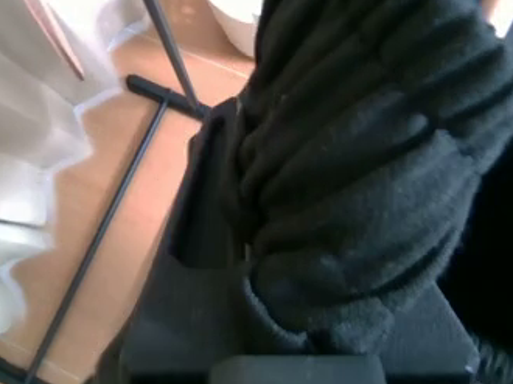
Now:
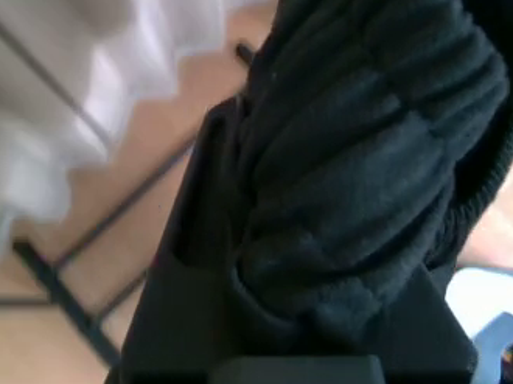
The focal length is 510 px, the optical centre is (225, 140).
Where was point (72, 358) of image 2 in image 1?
out of view
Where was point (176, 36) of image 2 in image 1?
[69, 99]
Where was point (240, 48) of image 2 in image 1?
[132, 81]
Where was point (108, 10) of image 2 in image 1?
out of view
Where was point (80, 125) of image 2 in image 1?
[0, 231]
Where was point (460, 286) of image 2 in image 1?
hidden
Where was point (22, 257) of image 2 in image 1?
out of view
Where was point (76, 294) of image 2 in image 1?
out of view
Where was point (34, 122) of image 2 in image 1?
out of view
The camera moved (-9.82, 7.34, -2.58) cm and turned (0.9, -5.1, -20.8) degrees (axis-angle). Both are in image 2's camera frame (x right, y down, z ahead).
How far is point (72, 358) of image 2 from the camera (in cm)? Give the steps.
In image 1: out of view, so can't triangulate
Depth ~ 123.9 cm
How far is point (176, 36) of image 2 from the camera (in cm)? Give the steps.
In image 1: (69, 99)
Lens distortion: small
Corrected for the turn = (69, 99) rotated by (-0.9, 5.1, 20.8) degrees = (139, 64)
Shift in x = 139 - 176 = -37 px
Pixels from centre = 139 - 225 = -86 px
Depth = (focal length * move right - pixels from centre * move ahead) / shift = (510 * (-9.82) - (-86) * (-2.58)) / (-37) = (-5008.2 - 221.88) / (-37) = -5230.08 / (-37) = 141.4 cm
